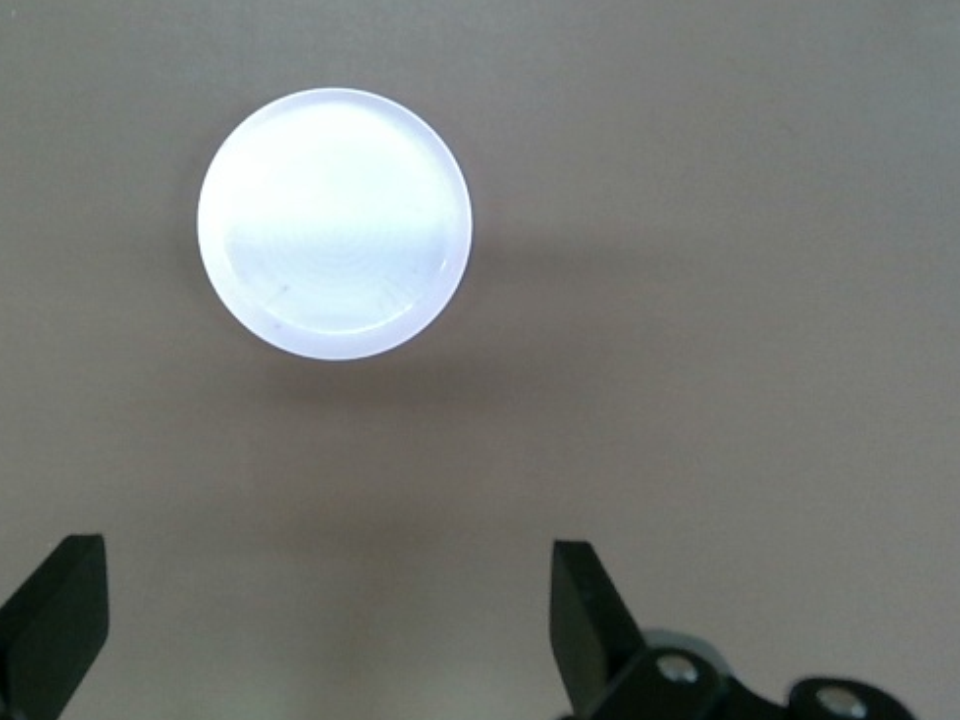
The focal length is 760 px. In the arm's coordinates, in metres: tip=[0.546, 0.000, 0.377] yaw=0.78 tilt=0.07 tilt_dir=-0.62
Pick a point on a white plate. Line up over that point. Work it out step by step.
White plate: at (334, 222)
Spot straight below the gripper: (358, 270)
Offset right in the picture ≈ -0.015 m
Offset up in the picture ≈ 0.033 m
Picture right, in the arm's axes = (cos(yaw), sin(yaw)) = (cos(0.78), sin(0.78)) = (0.711, 0.703)
Picture up, in the arm's axes = (-sin(yaw), cos(yaw)) = (-0.703, 0.711)
Move = offset right * picture right + offset up * picture up = -0.015 * (0.711, 0.703) + 0.033 * (-0.703, 0.711) = (-0.034, 0.013) m
New position = tip + move = (0.546, 0.000) + (-0.034, 0.013) = (0.512, 0.013) m
Distance to move = sqrt((-0.034)^2 + 0.013^2) = 0.036 m
Lined up before the move (within 0.02 m)? 0.036 >= 0.02, so no
